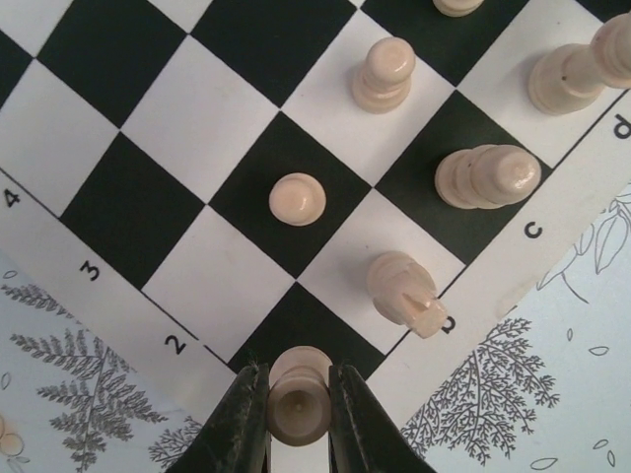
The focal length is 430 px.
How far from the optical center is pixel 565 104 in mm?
118

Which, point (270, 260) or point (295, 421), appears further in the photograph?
point (270, 260)

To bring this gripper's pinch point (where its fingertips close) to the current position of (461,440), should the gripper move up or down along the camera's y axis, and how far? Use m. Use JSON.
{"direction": "down", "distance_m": 0.031}

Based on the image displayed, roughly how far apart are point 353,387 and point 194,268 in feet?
0.25

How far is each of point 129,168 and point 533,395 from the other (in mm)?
147

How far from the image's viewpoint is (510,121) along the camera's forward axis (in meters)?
0.13

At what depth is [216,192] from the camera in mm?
133

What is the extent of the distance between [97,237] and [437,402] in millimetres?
123

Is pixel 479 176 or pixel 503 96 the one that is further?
pixel 503 96

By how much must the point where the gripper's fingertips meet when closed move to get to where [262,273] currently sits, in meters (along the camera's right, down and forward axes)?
(-0.013, -0.022, 0.040)

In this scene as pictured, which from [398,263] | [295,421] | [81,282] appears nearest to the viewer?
[295,421]

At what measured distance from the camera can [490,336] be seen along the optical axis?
13.5cm

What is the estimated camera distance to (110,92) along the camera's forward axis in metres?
0.13

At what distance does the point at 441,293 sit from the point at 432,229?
0.02 m

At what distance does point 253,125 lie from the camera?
0.13 metres

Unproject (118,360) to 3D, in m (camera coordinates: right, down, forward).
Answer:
(-0.068, 0.043, 0.142)

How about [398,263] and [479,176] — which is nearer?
[479,176]

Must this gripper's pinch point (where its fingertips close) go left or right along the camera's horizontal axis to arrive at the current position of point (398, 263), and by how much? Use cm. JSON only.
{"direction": "right", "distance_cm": 2.6}

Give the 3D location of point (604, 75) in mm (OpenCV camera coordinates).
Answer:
(63, -35, 96)

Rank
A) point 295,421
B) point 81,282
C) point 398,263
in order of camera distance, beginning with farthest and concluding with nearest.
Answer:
point 81,282
point 398,263
point 295,421

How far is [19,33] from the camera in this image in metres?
0.13

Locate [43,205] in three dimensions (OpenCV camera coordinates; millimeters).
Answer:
(-91, -10, 137)

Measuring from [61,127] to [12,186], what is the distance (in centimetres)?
2.7

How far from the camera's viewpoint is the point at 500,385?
137mm

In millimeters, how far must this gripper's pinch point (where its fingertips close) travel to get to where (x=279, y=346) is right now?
43

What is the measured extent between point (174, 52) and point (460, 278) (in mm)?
113

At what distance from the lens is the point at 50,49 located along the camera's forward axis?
0.432ft
